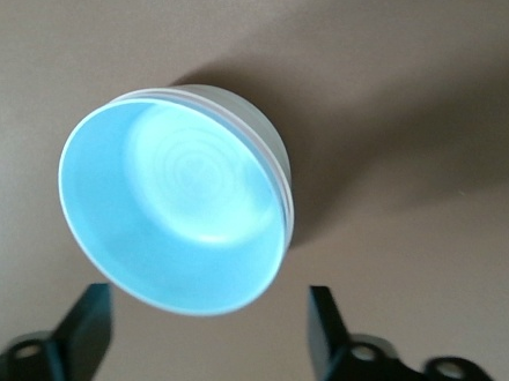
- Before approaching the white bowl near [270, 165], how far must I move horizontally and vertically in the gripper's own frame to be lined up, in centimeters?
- right by 2.4 cm / up by 4.5 cm
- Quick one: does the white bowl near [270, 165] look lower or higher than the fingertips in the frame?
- higher
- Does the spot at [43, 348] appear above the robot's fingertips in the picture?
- no
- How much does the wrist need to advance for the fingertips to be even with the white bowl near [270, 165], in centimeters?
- 4.3 cm
